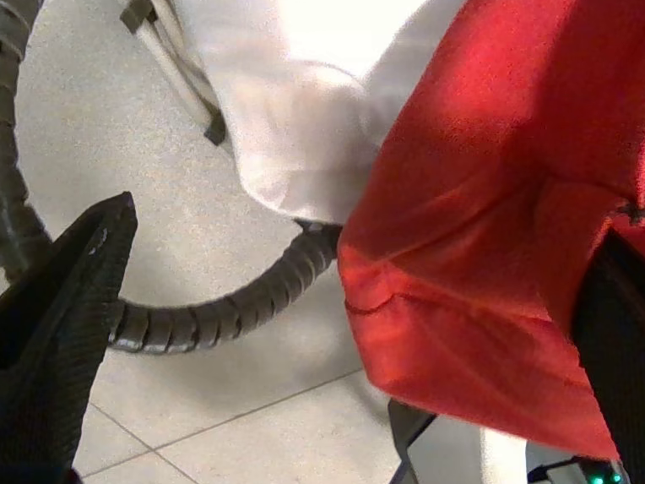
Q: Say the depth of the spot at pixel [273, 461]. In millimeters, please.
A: ~805 millimeters
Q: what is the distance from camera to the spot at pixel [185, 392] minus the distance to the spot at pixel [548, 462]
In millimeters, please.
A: ~285 millimeters
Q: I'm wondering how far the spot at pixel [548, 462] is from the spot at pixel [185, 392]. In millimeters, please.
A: ~454 millimeters
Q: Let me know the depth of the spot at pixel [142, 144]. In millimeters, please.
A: ~500 millimeters
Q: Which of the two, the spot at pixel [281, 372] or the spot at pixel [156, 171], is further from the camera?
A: the spot at pixel [281, 372]
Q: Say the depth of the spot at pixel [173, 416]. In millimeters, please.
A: ~736 millimeters
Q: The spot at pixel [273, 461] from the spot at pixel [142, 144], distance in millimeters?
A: ~523 millimeters
